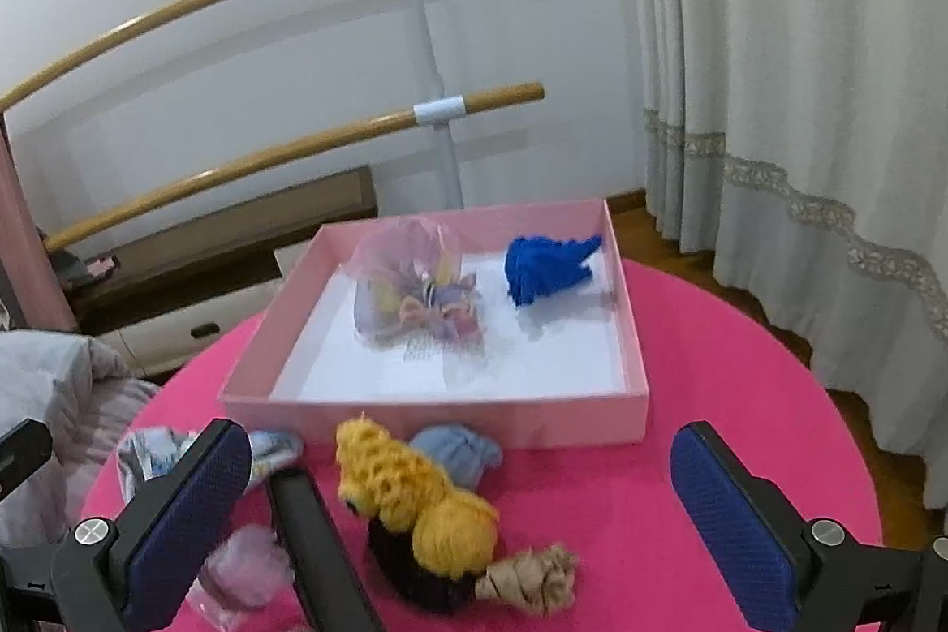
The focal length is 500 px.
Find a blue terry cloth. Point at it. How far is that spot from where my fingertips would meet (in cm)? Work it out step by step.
Where the fingertips would meet: at (462, 419), depth ~ 12.9 cm
Blue terry cloth: at (452, 446), depth ~ 27.7 cm
Forward = object depth - fingertip depth = 27.7 - 12.9 = 14.8 cm
Right of the fingertips ~ -0.5 cm
Down from the fingertips ~ 5.9 cm
Straight-line distance = sqrt(forward**2 + right**2 + down**2) = sqrt(14.8**2 + (-0.5)**2 + 5.9**2) = 15.9 cm
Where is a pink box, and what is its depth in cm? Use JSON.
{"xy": [290, 380], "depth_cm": 39.2}
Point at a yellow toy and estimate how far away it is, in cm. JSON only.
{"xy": [389, 483], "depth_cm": 23.2}
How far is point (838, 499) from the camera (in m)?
0.22
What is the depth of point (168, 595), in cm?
6.5
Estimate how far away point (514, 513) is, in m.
0.27
